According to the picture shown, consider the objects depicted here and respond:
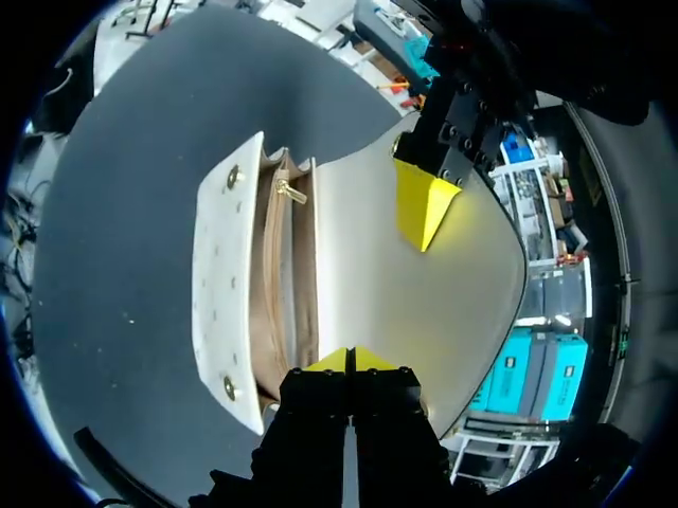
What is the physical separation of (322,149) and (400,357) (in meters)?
0.35

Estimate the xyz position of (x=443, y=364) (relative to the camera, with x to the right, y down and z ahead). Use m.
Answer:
(0.046, 0.050, 0.097)

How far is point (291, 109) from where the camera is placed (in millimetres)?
304

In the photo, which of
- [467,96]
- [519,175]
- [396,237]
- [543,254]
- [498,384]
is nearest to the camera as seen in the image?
[467,96]

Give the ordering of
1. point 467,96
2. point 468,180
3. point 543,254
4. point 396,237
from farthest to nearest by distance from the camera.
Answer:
point 543,254 → point 396,237 → point 468,180 → point 467,96

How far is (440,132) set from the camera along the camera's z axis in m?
0.07

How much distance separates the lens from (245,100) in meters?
0.24

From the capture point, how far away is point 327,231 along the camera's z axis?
0.531 ft

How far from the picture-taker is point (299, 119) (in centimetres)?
31.3

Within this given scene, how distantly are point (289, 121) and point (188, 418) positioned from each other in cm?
44.0

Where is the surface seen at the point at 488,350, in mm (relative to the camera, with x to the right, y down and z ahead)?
(61, 39, 81)

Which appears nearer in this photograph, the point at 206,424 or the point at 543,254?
the point at 206,424

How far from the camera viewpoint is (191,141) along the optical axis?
0.19 meters

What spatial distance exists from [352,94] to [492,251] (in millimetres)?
528

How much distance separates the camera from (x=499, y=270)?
0.08m

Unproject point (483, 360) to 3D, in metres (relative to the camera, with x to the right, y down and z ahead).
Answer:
(0.060, 0.044, 0.082)

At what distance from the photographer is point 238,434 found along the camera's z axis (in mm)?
199

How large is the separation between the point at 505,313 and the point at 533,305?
1.21 metres

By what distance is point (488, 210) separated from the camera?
83 millimetres

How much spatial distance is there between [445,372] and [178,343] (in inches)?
9.64

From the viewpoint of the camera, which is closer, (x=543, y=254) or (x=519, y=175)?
(x=543, y=254)

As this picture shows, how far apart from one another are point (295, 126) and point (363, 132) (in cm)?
19.0

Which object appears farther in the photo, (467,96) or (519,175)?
(519,175)
